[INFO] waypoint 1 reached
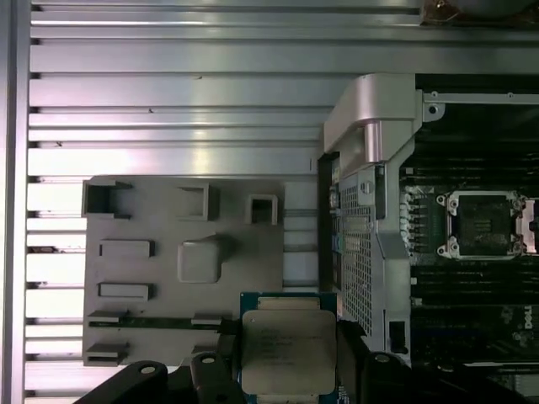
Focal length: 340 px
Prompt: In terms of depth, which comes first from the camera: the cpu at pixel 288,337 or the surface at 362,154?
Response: cpu at pixel 288,337

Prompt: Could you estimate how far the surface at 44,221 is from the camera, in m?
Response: 0.374

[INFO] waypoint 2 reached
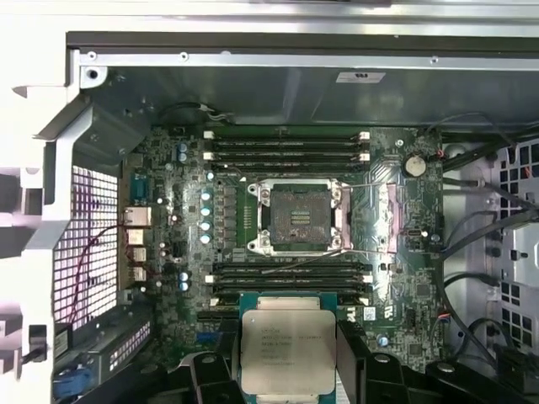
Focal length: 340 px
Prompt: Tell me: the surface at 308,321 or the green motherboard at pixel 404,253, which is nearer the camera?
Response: surface at 308,321

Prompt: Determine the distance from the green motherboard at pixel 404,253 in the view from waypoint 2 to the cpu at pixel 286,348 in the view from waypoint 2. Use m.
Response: 0.221

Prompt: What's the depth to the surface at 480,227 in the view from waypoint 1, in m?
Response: 0.362

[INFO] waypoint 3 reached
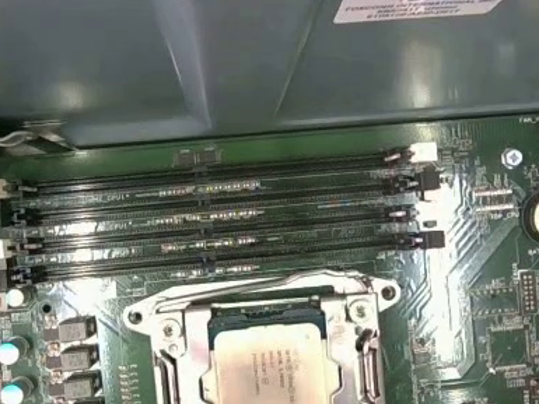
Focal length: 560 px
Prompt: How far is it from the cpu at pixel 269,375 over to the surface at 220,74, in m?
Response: 0.112

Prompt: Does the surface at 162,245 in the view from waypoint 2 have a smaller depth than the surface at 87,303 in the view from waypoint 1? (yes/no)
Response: Yes

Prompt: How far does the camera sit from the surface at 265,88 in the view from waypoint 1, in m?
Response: 0.383

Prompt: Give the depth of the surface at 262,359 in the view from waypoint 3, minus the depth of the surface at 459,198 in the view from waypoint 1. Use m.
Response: -0.166

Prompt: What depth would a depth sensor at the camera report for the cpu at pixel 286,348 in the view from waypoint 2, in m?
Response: 0.152

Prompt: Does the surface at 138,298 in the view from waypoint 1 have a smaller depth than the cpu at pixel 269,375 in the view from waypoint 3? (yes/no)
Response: No

